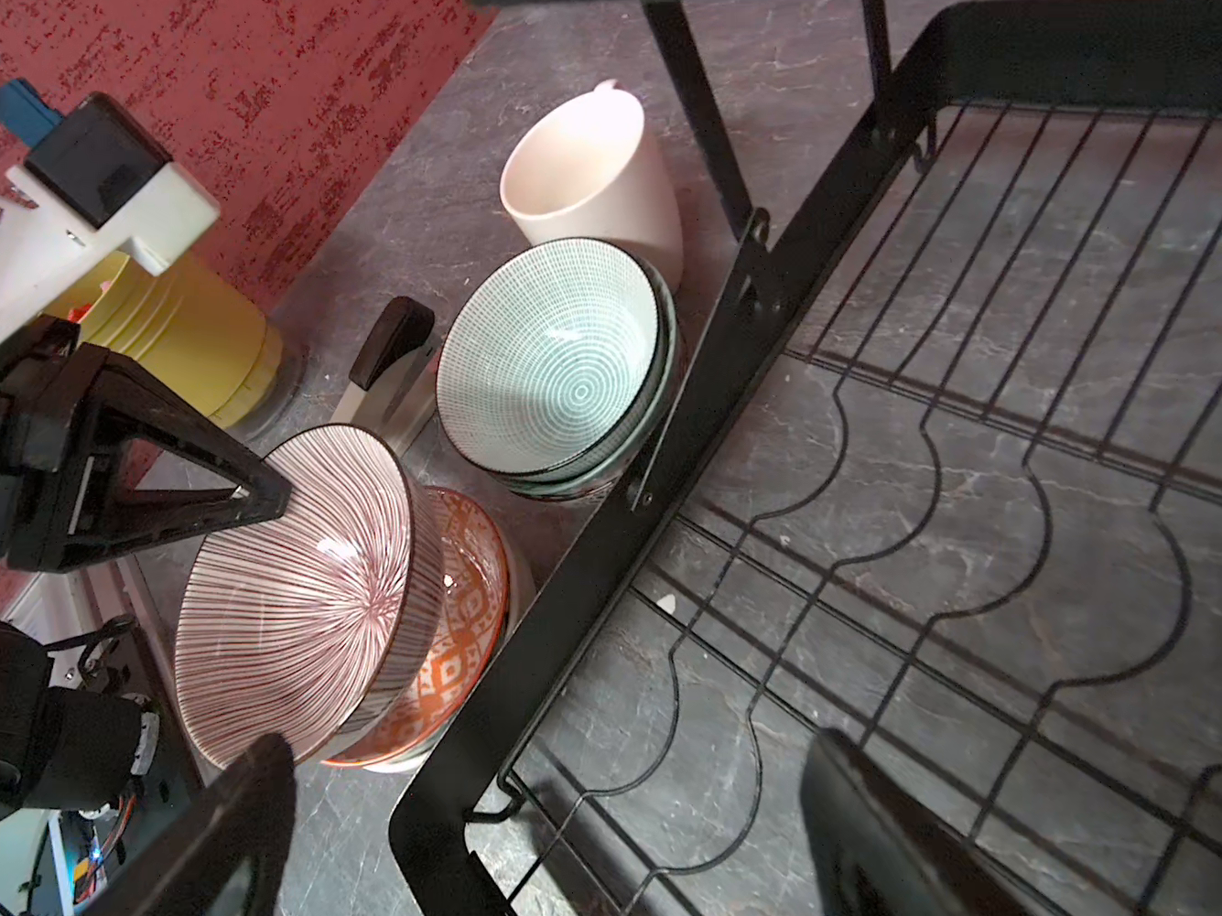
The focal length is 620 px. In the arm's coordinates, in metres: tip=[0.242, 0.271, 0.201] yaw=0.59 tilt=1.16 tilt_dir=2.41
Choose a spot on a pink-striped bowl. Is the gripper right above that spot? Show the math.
Pink-striped bowl: at (308, 623)
Going straight down, the gripper lands at: (788, 839)
Error right in the picture ≈ -0.155 m
Error up in the picture ≈ 0.072 m
Picture right, in the arm's axes = (cos(yaw), sin(yaw)) = (cos(0.59), sin(0.59)) = (0.831, 0.556)
Picture up, in the arm's axes = (-sin(yaw), cos(yaw)) = (-0.556, 0.831)
Move = error right * picture right + error up * picture up = -0.155 * (0.831, 0.556) + 0.072 * (-0.556, 0.831) = (-0.169, -0.026) m
New position = tip + move = (0.242, 0.271) + (-0.169, -0.026) = (0.073, 0.245) m
Length of the move = sqrt((-0.169)^2 + (-0.026)^2) = 0.171 m
Lined up (within 0.02 m)? 0.171 >= 0.02, so no
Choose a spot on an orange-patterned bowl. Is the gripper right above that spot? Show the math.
Orange-patterned bowl: at (473, 551)
Going straight down, the gripper lands at: (788, 839)
Error right in the picture ≈ -0.091 m
Error up in the picture ≈ 0.097 m
Picture right, in the arm's axes = (cos(yaw), sin(yaw)) = (cos(0.59), sin(0.59)) = (0.831, 0.556)
Picture up, in the arm's axes = (-sin(yaw), cos(yaw)) = (-0.556, 0.831)
Move = error right * picture right + error up * picture up = -0.091 * (0.831, 0.556) + 0.097 * (-0.556, 0.831) = (-0.130, 0.030) m
New position = tip + move = (0.242, 0.271) + (-0.130, 0.030) = (0.112, 0.301) m
Length of the move = sqrt((-0.130)^2 + 0.030^2) = 0.133 m
Lined up (within 0.02 m)? 0.133 >= 0.02, so no
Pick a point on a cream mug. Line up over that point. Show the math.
Cream mug: at (620, 192)
Going straight down, the gripper lands at: (788, 839)
Error right in the picture ≈ 0.000 m
Error up in the picture ≈ 0.238 m
Picture right, in the arm's axes = (cos(yaw), sin(yaw)) = (cos(0.59), sin(0.59)) = (0.831, 0.556)
Picture up, in the arm's axes = (-sin(yaw), cos(yaw)) = (-0.556, 0.831)
Move = error right * picture right + error up * picture up = 0.000 * (0.831, 0.556) + 0.238 * (-0.556, 0.831) = (-0.132, 0.198) m
New position = tip + move = (0.242, 0.271) + (-0.132, 0.198) = (0.110, 0.469) m
Length of the move = sqrt((-0.132)^2 + 0.198^2) = 0.238 m
Lined up before moving (within 0.02 m)? 0.238 >= 0.02, so no
